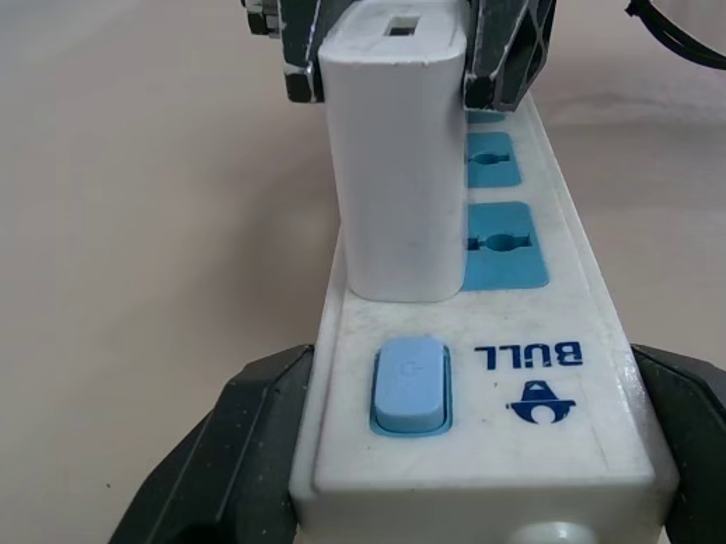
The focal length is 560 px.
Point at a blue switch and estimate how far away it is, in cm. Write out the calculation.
Location: (411, 386)
Edge pixels: (373, 385), (449, 385)
Span in the image = 449 - 373 = 76 px
Real span ≈ 1.2 cm
Depth = focal length × real span / span in the image = 560 × 1.2 / 76 = 8.8 cm
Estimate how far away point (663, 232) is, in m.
0.18
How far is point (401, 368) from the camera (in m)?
0.09
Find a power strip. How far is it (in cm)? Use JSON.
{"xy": [527, 408], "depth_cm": 8.8}
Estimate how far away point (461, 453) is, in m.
0.08
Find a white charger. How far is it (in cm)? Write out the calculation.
Location: (394, 154)
Edge pixels: (331, 148), (464, 149)
Span in the image = √((464 - 331)² + (149 - 148)²) = 133 px
Real span ≈ 2.1 cm
Depth = focal length × real span / span in the image = 560 × 2.1 / 133 = 8.8 cm
